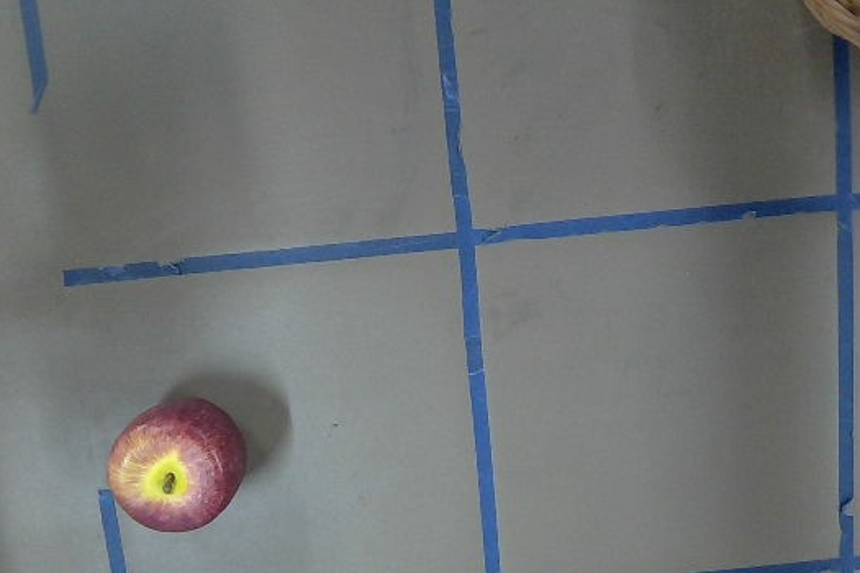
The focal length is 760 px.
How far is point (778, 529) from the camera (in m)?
0.51
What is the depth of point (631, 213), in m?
0.47
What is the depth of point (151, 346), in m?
0.48
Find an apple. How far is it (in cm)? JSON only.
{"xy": [177, 459], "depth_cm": 42.8}
